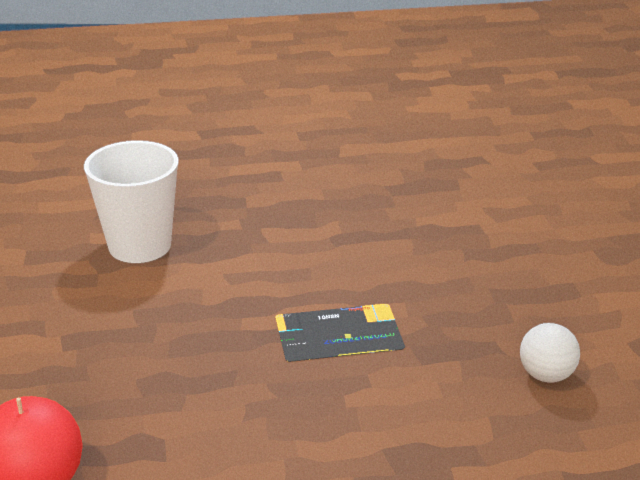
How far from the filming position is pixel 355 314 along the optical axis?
0.76m

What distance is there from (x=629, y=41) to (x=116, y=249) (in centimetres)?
70.0

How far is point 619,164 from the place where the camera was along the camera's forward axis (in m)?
0.96

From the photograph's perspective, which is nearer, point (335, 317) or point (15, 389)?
point (15, 389)

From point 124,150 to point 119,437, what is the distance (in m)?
0.26

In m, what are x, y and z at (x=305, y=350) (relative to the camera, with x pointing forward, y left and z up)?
(0.727, 0.010, -0.078)

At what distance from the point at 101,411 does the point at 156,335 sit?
0.275ft

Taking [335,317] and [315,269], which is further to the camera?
[315,269]

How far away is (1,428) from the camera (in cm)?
58.2

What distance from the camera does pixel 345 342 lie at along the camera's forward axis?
735 mm

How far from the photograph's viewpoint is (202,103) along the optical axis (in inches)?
41.74

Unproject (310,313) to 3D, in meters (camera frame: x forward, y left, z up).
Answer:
(0.763, 0.007, -0.054)

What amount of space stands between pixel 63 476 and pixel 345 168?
0.44 m

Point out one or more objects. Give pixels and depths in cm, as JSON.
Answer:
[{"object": "card", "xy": [338, 332], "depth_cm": 74.5}, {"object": "cup", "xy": [136, 205], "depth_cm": 78.0}]

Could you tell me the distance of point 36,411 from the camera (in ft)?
1.94

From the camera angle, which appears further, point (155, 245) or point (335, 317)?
point (155, 245)

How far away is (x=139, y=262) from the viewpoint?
2.682ft

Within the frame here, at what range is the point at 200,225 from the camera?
0.86 metres
